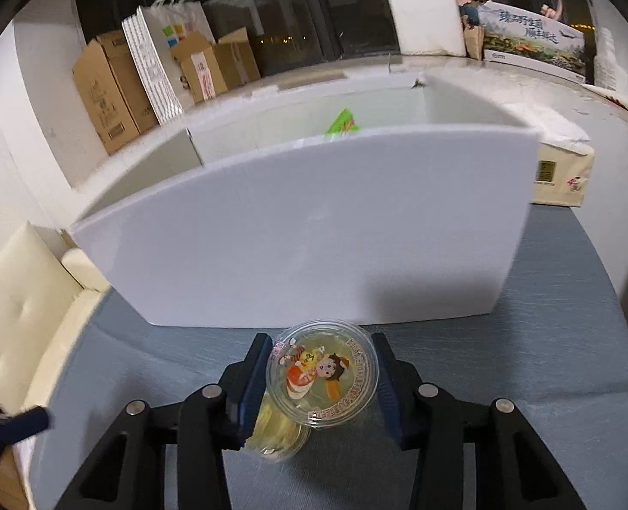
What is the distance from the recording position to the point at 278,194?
3.80 inches

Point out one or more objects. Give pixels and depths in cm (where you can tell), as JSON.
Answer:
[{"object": "tissue box", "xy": [562, 175]}, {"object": "cream sofa", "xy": [21, 319]}, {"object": "box wall", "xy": [305, 233], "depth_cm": 10.9}, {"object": "clear jelly cup", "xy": [323, 373]}]

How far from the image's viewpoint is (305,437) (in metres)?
0.117

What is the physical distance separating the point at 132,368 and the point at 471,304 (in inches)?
10.43

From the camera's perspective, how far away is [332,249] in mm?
114

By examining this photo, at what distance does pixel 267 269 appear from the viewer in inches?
5.06

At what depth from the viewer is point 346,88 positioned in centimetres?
23.3

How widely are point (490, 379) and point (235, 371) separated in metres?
0.134

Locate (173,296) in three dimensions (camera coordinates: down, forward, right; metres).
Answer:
(0.027, 0.162, -0.097)

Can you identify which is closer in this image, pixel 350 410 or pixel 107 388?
pixel 350 410

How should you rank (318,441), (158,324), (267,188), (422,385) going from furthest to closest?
(158,324), (318,441), (267,188), (422,385)

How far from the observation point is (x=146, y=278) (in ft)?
0.494

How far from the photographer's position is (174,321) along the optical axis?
0.192 meters

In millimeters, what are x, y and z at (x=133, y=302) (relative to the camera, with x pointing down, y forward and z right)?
(37, 182, -151)

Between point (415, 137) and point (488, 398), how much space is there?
0.135 m

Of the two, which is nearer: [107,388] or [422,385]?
[422,385]

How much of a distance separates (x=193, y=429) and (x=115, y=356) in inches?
8.51

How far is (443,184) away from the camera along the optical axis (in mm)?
85
